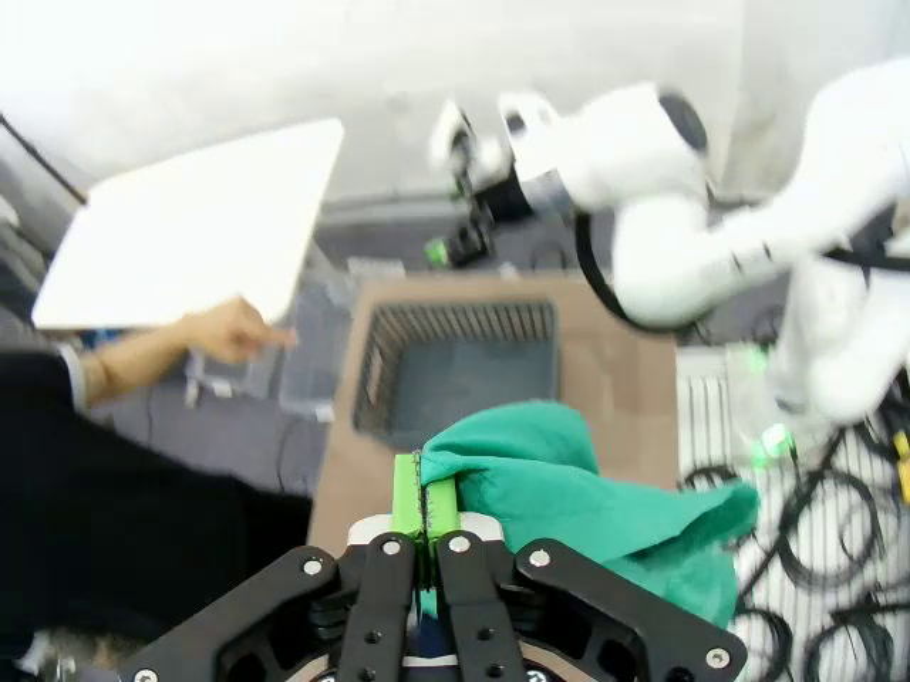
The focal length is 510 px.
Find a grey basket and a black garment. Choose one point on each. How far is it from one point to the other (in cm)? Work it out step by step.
Grey basket: at (444, 363), depth ~ 90.6 cm
Black garment: at (121, 539), depth ~ 61.6 cm
Gap in the image plane ~ 54.5 cm
Depth gap = 90.6 - 61.6 = 29.0 cm
Straight-line distance = sqrt(gap in the image plane**2 + depth gap**2) = sqrt(54.5**2 + 29.0**2) = 61.7 cm
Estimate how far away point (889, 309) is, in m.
0.411
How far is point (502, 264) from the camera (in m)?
2.069
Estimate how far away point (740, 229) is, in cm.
39.4
